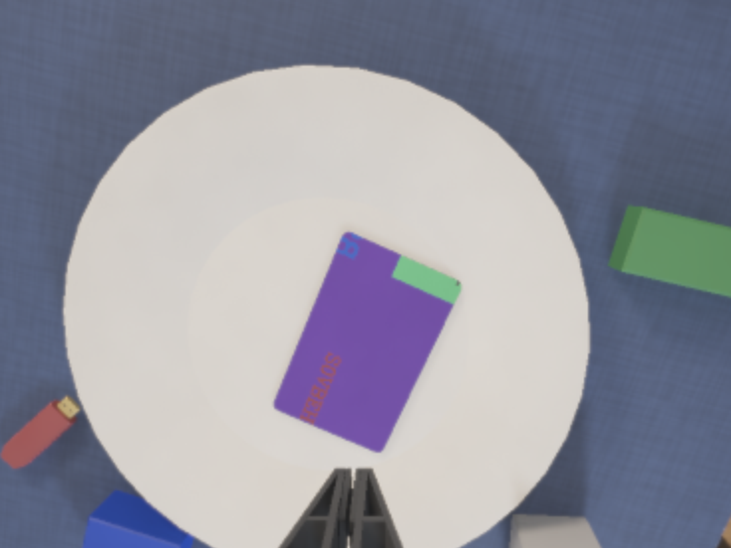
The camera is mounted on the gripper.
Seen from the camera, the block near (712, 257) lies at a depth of 214 mm.
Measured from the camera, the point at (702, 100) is 224 mm away.
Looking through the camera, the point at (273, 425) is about 254 mm away.
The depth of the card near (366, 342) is 243 mm.
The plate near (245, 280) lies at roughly 246 mm from the camera.
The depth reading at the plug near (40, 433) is 262 mm.
